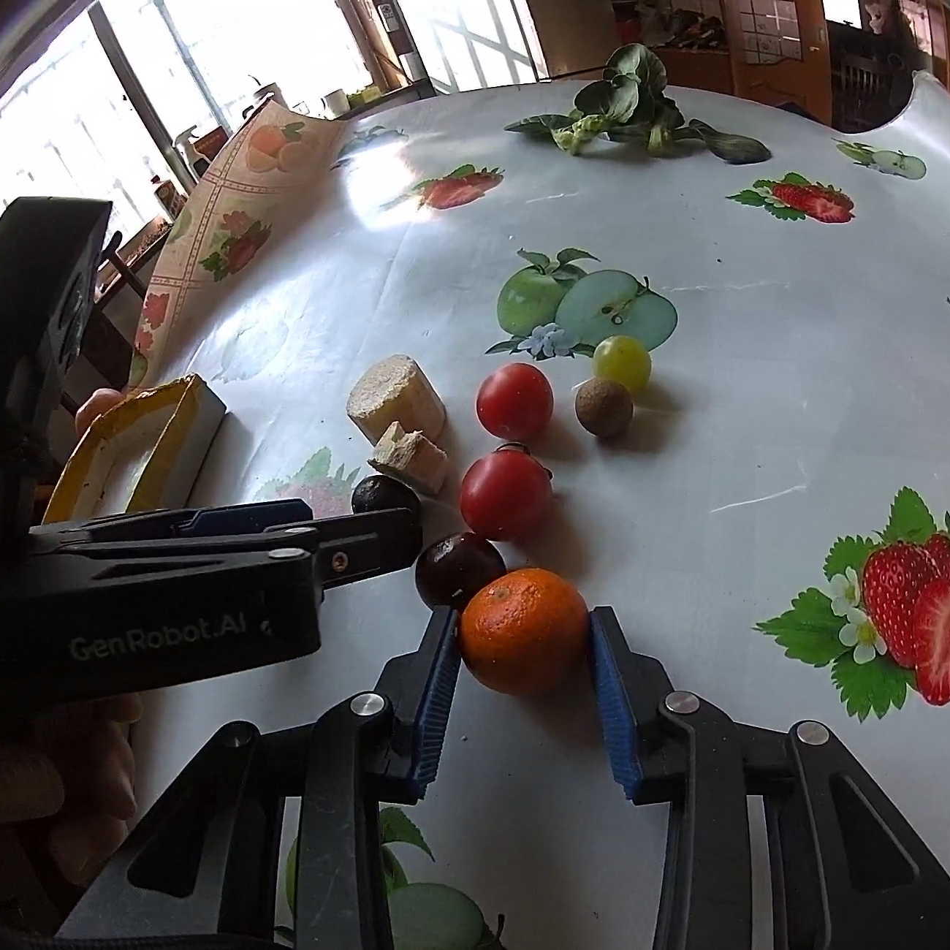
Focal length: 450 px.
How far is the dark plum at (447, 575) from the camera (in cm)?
14.2
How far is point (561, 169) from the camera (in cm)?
26.4
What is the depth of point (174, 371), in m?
0.33
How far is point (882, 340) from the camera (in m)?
0.15
